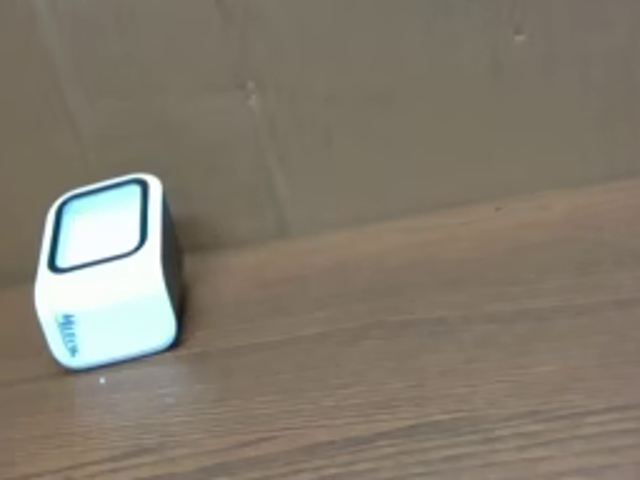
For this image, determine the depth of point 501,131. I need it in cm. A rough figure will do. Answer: Close to 60 cm.
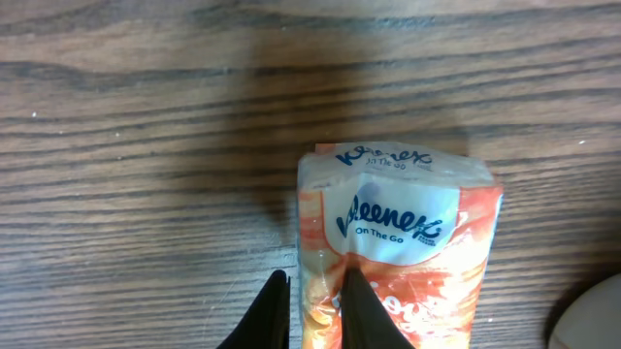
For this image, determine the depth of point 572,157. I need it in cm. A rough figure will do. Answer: Close to 10 cm.
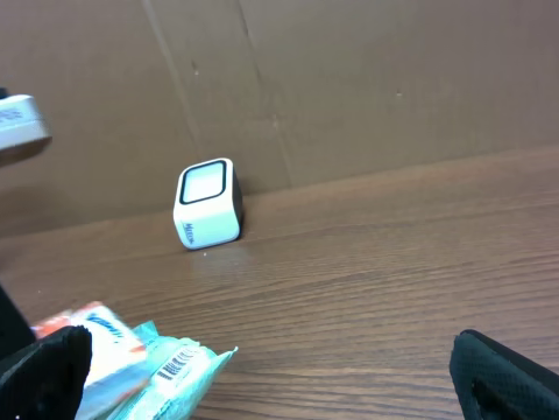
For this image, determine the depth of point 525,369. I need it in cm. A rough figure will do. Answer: Close to 7 cm.
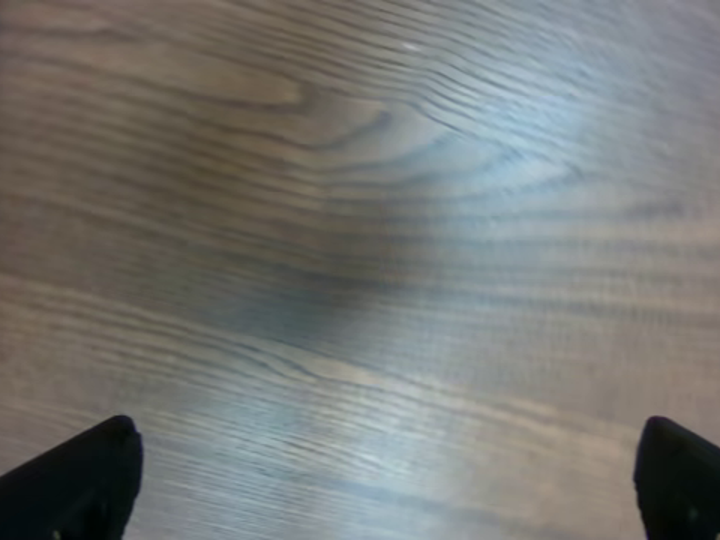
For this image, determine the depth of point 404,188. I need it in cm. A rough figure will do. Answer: Close to 23 cm.
